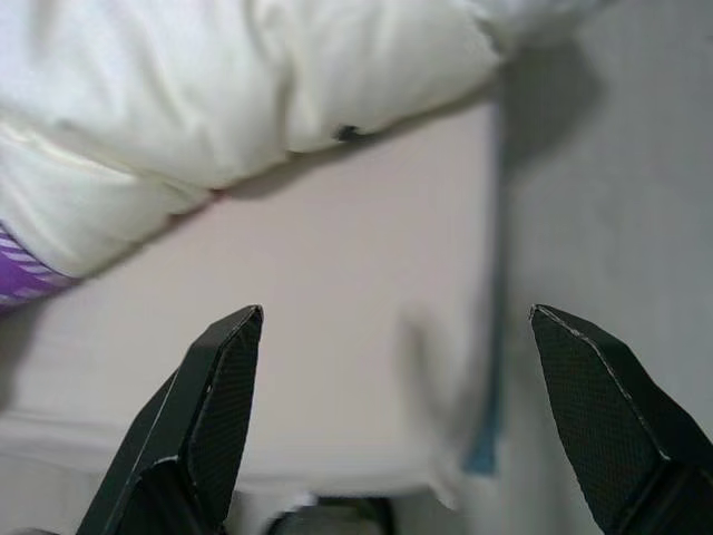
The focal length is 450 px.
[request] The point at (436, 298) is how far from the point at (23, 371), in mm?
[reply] Approximately 265 millimetres
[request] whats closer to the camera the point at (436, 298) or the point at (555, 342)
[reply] The point at (555, 342)
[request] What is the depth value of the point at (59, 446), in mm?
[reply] Approximately 279 millimetres
